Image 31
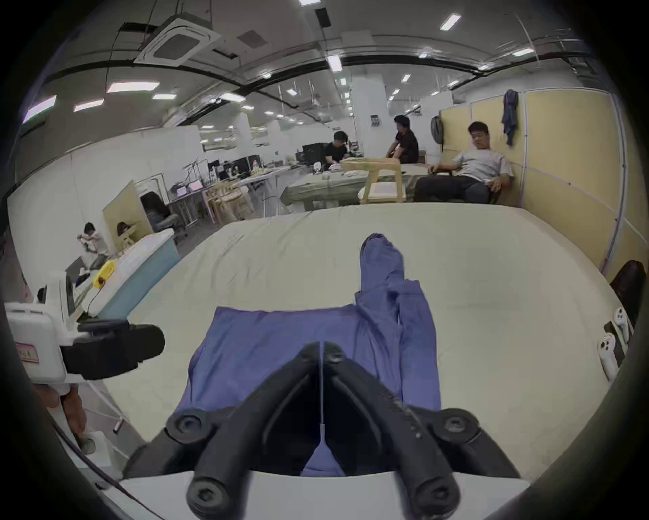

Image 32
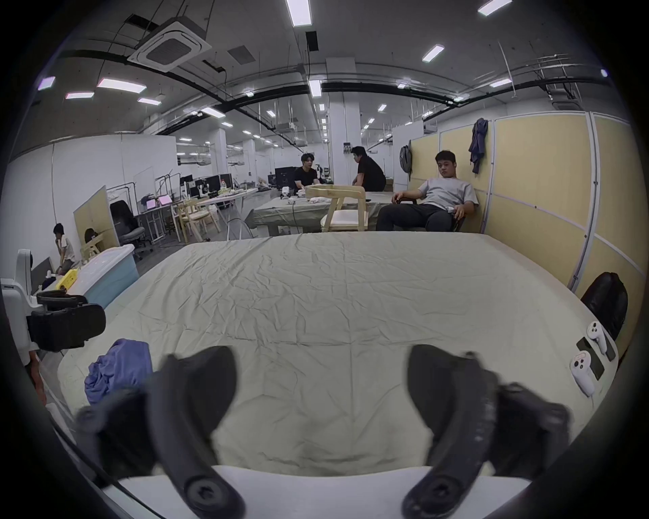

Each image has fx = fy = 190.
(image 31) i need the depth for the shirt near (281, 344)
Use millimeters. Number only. 362
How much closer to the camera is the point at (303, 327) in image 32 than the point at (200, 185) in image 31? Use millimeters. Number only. 2609
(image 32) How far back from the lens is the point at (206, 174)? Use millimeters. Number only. 6289
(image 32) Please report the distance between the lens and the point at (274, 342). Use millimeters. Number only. 390
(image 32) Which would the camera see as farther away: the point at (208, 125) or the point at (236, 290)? point at (208, 125)
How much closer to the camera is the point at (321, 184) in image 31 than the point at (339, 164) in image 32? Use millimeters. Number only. 3979
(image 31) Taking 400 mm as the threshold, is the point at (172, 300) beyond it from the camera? yes
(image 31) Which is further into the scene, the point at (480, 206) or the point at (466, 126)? point at (466, 126)
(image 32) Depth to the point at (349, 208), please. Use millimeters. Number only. 1859
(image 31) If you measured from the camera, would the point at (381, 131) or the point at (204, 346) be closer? point at (204, 346)
